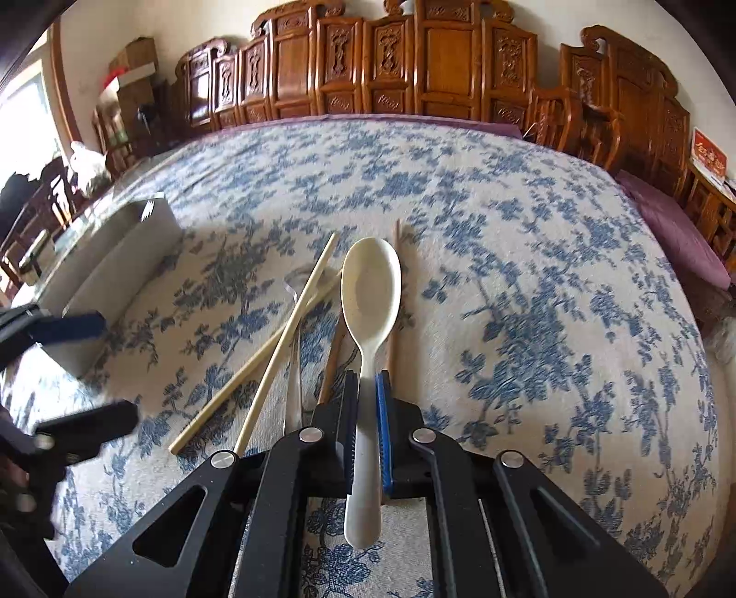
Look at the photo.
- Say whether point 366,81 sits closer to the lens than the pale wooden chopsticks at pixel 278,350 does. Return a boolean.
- false
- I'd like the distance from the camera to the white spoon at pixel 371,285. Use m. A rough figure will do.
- about 0.15 meters
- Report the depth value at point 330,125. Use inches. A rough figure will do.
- about 19 inches
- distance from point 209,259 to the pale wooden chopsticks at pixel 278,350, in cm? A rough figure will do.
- about 14 centimeters
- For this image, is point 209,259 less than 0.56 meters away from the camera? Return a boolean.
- true
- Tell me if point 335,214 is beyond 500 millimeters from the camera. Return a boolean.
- false
